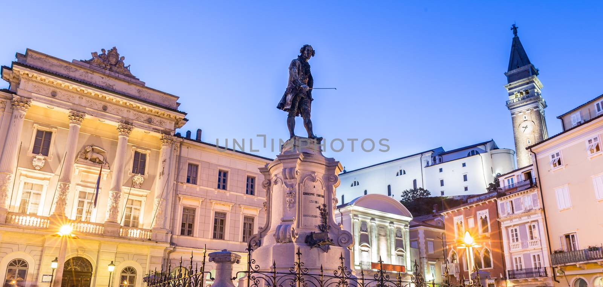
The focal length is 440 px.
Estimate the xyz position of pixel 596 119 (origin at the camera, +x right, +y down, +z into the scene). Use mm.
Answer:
(20210, -1627, 29828)

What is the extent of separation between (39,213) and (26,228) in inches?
70.0

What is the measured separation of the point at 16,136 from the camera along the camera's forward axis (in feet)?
84.0

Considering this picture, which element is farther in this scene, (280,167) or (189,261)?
(189,261)

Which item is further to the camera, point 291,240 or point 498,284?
point 498,284

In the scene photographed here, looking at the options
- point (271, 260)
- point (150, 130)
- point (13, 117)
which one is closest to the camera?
point (271, 260)

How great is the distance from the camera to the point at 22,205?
25.6 metres

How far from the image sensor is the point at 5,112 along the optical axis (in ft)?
86.0

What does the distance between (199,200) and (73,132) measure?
9.43 meters

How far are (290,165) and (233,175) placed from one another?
24.0m

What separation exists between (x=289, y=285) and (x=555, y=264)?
96.8ft

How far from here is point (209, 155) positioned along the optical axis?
33500 mm

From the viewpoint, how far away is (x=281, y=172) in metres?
11.0

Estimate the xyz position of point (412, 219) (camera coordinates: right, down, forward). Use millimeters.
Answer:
(12826, 8724, 50125)

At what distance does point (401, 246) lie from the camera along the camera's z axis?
43219mm

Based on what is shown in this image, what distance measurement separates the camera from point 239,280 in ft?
33.6

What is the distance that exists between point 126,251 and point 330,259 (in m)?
21.3

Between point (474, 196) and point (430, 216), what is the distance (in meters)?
13.8

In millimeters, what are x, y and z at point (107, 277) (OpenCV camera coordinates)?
(-11675, 8040, 26156)

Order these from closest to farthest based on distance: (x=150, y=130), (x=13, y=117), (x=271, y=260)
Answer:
(x=271, y=260), (x=13, y=117), (x=150, y=130)

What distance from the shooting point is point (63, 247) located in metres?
16.6

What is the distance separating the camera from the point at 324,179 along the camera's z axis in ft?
36.8

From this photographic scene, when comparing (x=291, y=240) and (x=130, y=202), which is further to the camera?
(x=130, y=202)
